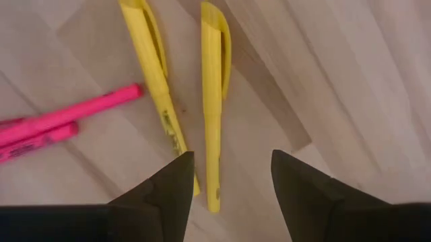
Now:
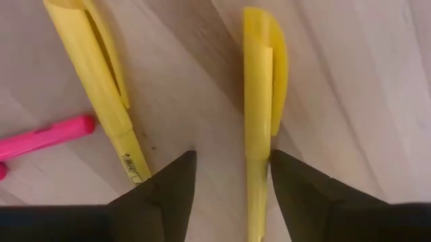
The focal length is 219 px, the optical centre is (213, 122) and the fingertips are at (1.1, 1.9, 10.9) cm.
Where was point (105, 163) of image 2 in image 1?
[148, 122]
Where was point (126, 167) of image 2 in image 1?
[164, 121]
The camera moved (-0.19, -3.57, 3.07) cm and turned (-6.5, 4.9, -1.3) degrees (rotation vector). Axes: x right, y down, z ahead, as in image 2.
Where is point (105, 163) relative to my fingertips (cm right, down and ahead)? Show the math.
Match in image 1: (148, 122)
Lens distortion: small
Corrected for the turn = (148, 122) rotated by (6.5, -4.9, 1.3) degrees = (127, 95)
Parallax in y = 95 - 163 = -68 px
Pixels from centre = 95 - 122 = -27 px
Depth = (focal length * move down - pixels from centre * move ahead) / parallax = (219 * (-3.57) - (-27) * 3.07) / (-68) = (-781.83 - (-82.89)) / (-68) = -698.94 / (-68) = 10.3 cm
Right of the camera = (x - centre x) * depth / focal length = (105 - 213) * 10.3 / 219 = -5.1 cm
Down from the camera = (y - centre y) * depth / focal length = (163 - 122) * 10.3 / 219 = 1.9 cm
From the fingertips = (right, down, depth) - fingertips = (-5.1, 1.9, 10.3) - (1.1, 1.9, 10.9) = (-6.2, 0.0, -0.6) cm
Between the fingers? no
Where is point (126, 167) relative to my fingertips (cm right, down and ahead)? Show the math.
Match in image 1: (164, 121)
Lens distortion: small
Corrected for the turn = (164, 121) rotated by (6.5, -4.9, 1.3) degrees = (144, 94)
Parallax in y = 94 - 167 = -73 px
Pixels from centre = 94 - 122 = -28 px
Depth = (focal length * move down - pixels from centre * move ahead) / parallax = (219 * (-3.57) - (-28) * 3.07) / (-73) = (-781.83 - (-85.96)) / (-73) = -695.87 / (-73) = 9.5 cm
Right of the camera = (x - centre x) * depth / focal length = (126 - 213) * 9.5 / 219 = -3.8 cm
Down from the camera = (y - centre y) * depth / focal length = (167 - 122) * 9.5 / 219 = 2.0 cm
From the fingertips = (right, down, depth) - fingertips = (-3.8, 2.0, 9.5) - (1.1, 1.9, 10.9) = (-4.9, 0.1, -1.4) cm
Between the fingers? maybe
